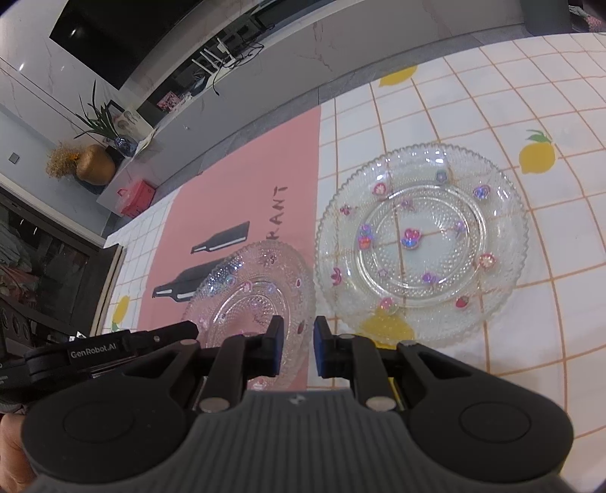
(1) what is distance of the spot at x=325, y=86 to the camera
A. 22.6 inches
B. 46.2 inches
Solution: B.
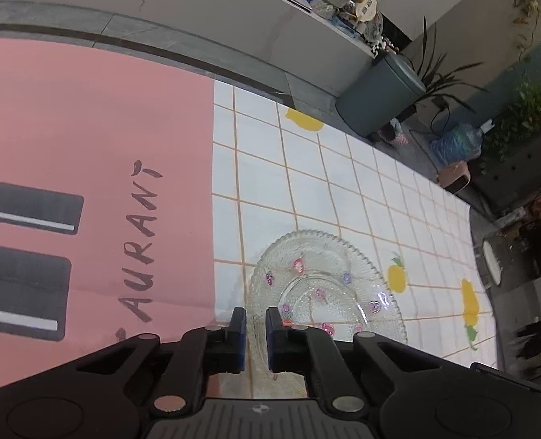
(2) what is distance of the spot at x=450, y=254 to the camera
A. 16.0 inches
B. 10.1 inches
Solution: A.
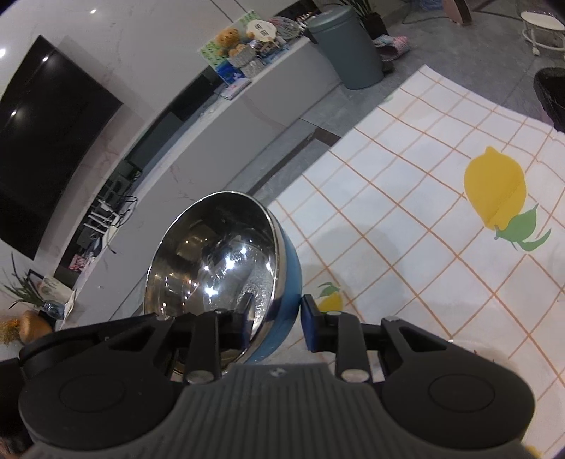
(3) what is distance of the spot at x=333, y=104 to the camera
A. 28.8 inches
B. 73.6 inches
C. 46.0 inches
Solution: C.
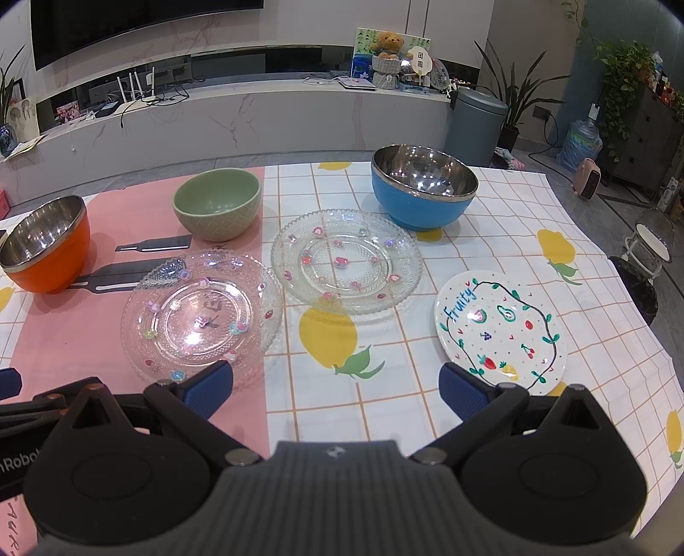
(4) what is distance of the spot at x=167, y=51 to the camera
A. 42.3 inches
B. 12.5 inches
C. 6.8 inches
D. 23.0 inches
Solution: A.
